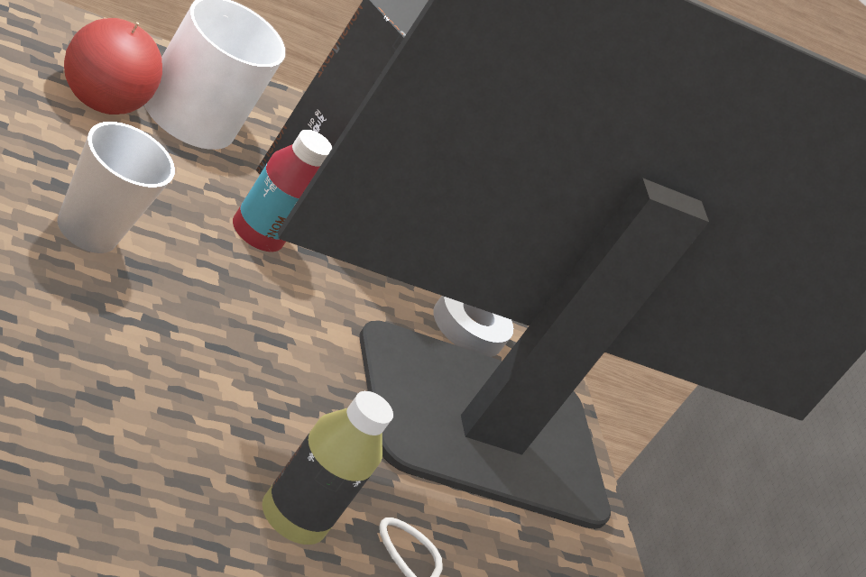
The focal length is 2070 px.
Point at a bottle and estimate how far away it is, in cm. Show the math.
Position in the image: (327, 470)
Edge pixels: (280, 533), (382, 397)
Apparent size = sqrt((382 - 280)^2 + (533 - 397)^2) = 170 px
Actual size ≈ 12.7 cm
Depth = focal length * actual size / apparent size = 2070 * 12.7 / 170 = 154.6 cm
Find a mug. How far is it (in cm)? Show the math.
Position in the image: (211, 77)
Edge pixels: (177, 137), (250, 9)
Apparent size = sqrt((250 - 177)^2 + (137 - 9)^2) = 147 px
Actual size ≈ 13.2 cm
Depth = focal length * actual size / apparent size = 2070 * 13.2 / 147 = 185.9 cm
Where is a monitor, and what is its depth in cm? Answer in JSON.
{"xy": [595, 225], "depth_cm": 158.2}
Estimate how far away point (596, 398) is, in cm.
304.4
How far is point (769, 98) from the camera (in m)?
1.522
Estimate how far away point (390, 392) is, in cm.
166.7
